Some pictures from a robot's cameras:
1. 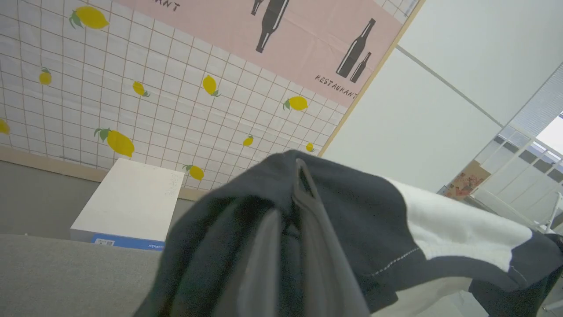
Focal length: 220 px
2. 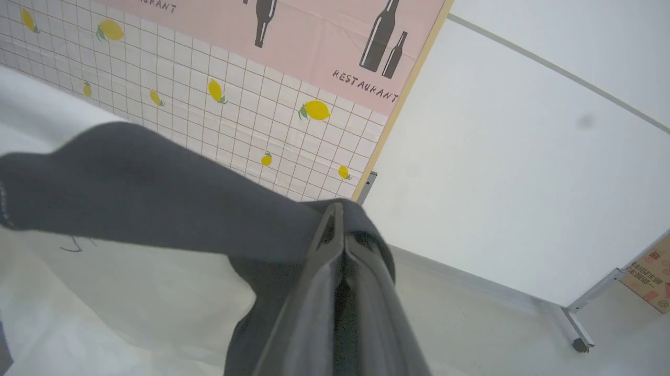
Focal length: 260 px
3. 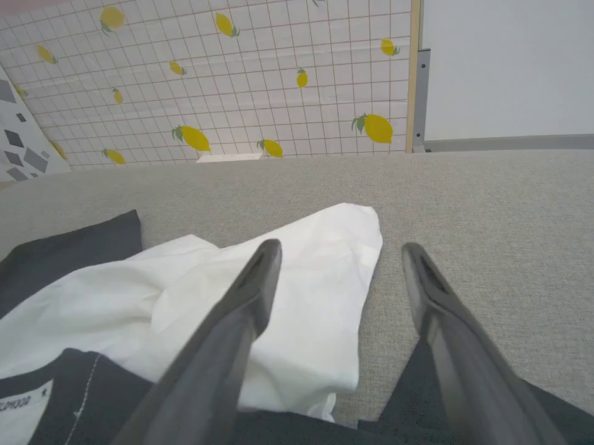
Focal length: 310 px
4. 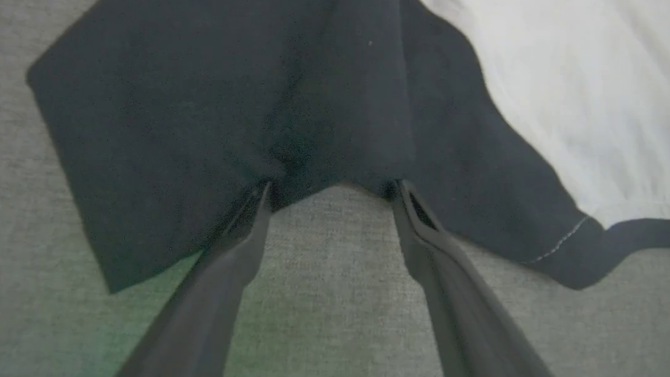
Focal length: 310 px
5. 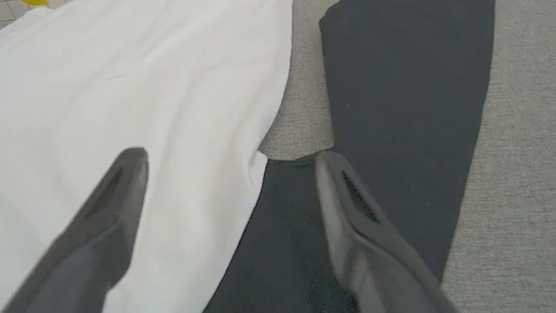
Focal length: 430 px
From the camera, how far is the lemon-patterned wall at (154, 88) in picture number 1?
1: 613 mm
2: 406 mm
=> 1
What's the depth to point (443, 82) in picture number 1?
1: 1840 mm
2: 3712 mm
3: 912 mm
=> 3
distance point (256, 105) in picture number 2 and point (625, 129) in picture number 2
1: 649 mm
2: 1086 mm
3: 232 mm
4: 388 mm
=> 2
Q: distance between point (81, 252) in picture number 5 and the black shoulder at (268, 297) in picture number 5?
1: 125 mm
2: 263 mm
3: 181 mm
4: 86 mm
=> 1
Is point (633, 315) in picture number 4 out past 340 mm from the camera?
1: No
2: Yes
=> 1
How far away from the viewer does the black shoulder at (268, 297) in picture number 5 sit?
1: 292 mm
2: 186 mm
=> 2
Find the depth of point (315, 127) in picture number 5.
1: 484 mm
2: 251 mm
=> 2
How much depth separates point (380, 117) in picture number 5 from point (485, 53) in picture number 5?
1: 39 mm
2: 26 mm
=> 1
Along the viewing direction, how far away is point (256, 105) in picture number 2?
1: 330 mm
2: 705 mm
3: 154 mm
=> 2
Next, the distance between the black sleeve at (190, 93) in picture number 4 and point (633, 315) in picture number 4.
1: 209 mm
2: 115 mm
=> 1
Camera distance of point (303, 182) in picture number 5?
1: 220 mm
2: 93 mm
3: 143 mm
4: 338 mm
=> 1
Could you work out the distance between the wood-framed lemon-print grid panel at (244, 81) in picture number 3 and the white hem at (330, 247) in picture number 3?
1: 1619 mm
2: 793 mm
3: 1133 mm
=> 2
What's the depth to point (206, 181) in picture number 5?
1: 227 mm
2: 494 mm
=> 1
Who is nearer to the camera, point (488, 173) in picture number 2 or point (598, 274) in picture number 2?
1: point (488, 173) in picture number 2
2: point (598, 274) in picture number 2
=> 1
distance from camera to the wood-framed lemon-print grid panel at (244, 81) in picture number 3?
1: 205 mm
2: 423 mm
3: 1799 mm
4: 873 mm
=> 4
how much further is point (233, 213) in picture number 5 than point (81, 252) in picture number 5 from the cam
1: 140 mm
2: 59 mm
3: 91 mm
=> 1
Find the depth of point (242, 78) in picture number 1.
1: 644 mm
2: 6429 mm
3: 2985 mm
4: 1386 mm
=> 1
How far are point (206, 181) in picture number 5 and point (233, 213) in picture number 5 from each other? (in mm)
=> 26 mm.
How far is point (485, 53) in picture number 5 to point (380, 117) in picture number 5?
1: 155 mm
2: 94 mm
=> 2
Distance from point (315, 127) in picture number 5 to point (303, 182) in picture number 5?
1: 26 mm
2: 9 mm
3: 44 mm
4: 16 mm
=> 3
